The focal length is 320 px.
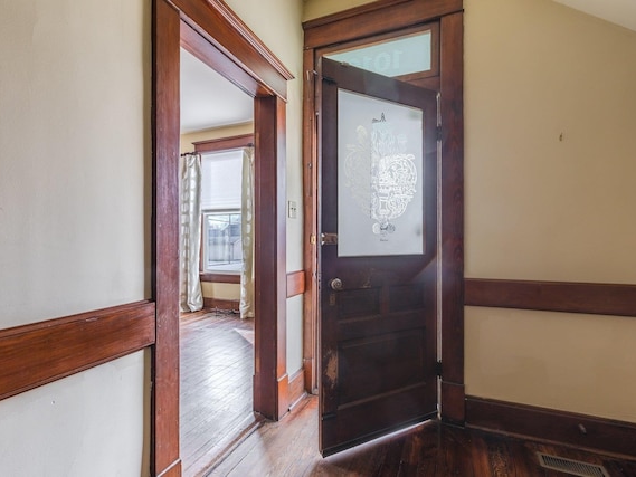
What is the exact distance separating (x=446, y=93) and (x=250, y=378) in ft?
8.93

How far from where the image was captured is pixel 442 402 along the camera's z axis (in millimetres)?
2125

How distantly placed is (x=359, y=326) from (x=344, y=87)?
1404 millimetres

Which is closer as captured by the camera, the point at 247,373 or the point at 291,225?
the point at 291,225

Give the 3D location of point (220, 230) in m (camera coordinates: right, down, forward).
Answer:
(-1.64, -0.13, 5.41)

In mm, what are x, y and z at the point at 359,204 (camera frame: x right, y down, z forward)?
(255, -207, 1968)

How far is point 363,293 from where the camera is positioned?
1.93 m

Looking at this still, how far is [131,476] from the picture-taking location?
1202mm

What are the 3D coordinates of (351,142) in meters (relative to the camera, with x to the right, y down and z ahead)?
(0.20, -0.58, 1.93)

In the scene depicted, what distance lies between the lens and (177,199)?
4.61ft

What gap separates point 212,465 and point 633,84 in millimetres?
3126

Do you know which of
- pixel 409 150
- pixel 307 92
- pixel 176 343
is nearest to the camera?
pixel 176 343

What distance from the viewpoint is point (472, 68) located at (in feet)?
6.91

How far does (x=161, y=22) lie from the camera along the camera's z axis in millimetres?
1297

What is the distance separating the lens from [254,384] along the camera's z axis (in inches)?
87.1

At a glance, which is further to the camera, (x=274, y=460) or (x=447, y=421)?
(x=447, y=421)

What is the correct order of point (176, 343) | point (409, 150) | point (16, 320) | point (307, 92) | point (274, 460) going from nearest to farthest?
point (16, 320) → point (176, 343) → point (274, 460) → point (409, 150) → point (307, 92)

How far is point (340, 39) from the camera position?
2435 millimetres

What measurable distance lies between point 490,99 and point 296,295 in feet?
6.19

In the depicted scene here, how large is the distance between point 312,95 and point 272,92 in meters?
0.55

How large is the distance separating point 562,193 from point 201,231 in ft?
16.0

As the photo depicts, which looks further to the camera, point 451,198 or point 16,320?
point 451,198

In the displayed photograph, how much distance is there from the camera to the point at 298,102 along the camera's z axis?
2.51m
